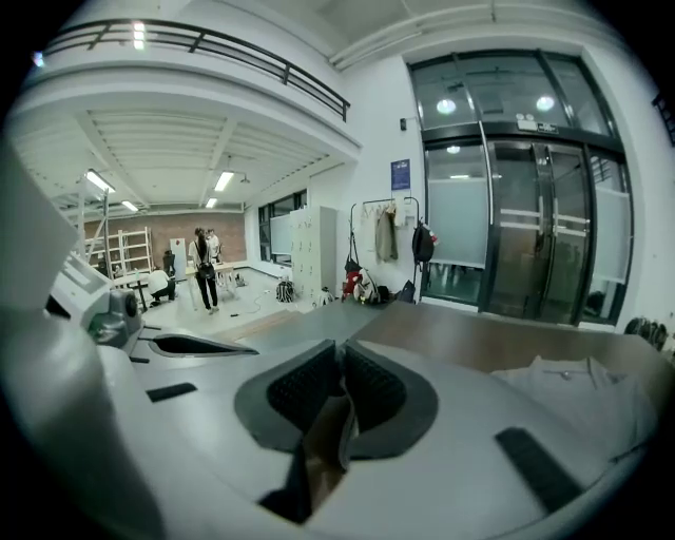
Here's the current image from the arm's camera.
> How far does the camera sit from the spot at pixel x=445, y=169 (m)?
1.854 m
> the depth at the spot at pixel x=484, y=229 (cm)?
166.9 cm
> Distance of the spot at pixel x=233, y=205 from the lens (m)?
5.439 m
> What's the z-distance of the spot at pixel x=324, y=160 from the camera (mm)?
2754 mm
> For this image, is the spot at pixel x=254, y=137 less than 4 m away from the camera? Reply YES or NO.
YES
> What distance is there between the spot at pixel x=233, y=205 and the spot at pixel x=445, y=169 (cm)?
687.2 cm
